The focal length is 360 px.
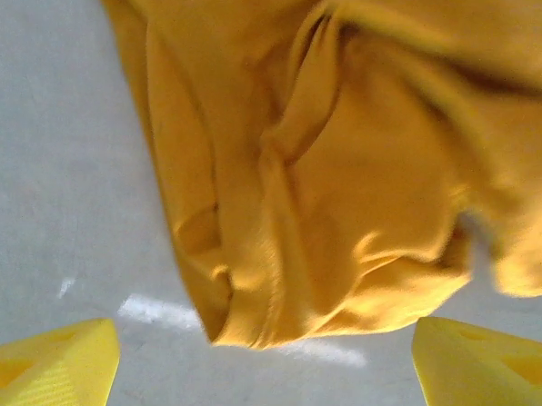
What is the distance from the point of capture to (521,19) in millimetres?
149

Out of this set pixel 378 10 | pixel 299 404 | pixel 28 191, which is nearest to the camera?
pixel 378 10

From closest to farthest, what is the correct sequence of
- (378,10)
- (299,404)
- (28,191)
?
(378,10), (28,191), (299,404)

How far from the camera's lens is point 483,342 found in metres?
0.075

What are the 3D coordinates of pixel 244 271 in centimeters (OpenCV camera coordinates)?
(-1.3, 3.4, 17.9)

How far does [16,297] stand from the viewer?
18.3 cm

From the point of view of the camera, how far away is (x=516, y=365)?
7.2 cm

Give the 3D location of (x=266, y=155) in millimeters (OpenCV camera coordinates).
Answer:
(-2, -23, 178)

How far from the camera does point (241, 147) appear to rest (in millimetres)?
181

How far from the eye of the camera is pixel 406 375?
0.234m

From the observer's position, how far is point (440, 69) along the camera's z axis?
160 millimetres

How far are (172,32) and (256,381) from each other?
0.201 m

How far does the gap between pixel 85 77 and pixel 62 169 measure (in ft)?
0.158

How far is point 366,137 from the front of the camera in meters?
0.171

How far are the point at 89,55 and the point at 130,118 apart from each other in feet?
0.118

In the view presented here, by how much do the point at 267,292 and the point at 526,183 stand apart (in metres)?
0.128

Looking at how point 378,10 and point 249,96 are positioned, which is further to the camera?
point 249,96

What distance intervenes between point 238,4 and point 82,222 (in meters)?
0.138

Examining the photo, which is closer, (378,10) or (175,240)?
(378,10)

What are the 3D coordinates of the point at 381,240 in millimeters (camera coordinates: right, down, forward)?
(51, 17, 167)

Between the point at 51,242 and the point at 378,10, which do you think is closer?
the point at 378,10

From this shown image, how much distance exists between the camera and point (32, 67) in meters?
0.172

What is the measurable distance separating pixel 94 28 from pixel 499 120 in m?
0.197
